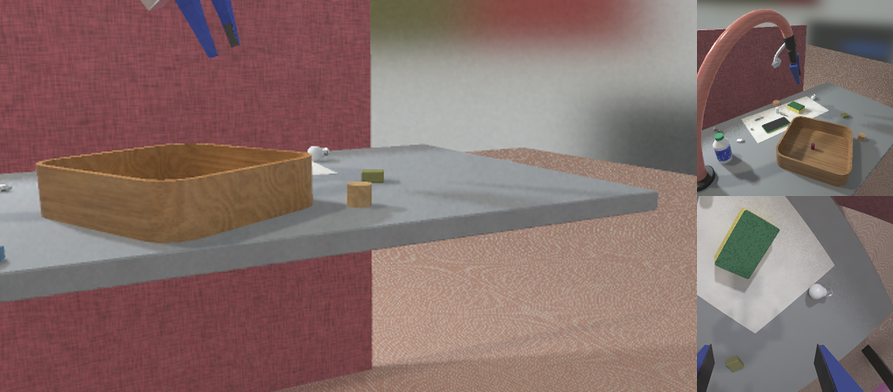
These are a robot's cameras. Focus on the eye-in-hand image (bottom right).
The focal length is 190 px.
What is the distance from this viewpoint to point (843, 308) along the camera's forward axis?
0.48 meters

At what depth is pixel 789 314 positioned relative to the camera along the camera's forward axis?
414 mm

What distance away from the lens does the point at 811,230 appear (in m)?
0.33

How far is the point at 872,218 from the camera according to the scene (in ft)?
4.08

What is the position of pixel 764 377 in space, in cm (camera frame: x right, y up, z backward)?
(-8.3, -24.0, -51.8)

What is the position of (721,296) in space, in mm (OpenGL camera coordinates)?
(-129, -4, -326)

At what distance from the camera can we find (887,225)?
1337 millimetres

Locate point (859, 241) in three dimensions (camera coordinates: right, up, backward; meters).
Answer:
(0.137, 0.106, -0.382)

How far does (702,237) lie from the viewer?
258mm

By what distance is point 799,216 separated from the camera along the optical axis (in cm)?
30.3

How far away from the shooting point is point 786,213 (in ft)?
0.96

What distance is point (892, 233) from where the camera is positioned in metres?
1.40
